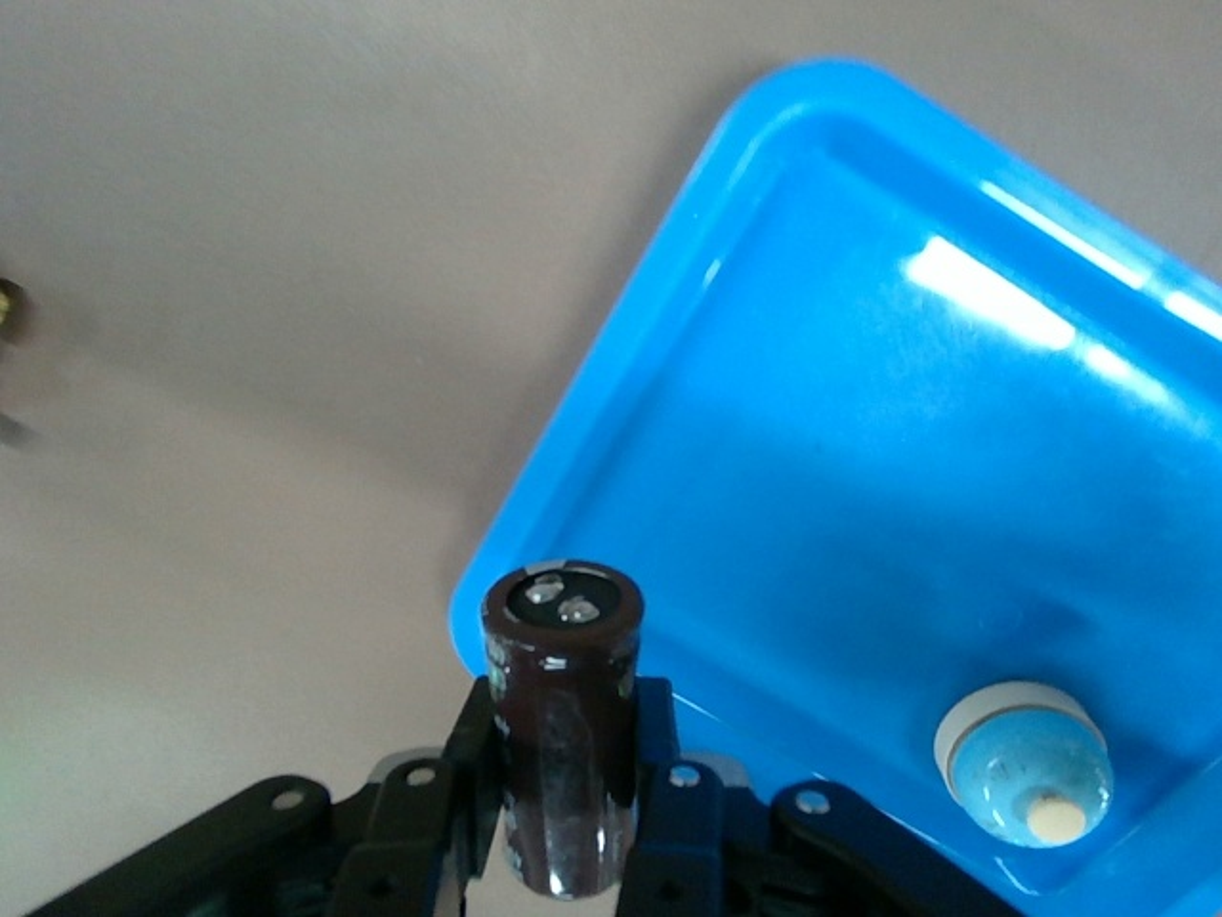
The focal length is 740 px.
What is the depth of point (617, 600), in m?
0.139
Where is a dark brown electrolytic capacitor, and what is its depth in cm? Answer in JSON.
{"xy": [562, 619], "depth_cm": 13.4}
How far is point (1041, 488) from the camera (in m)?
0.276
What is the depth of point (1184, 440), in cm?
26.4
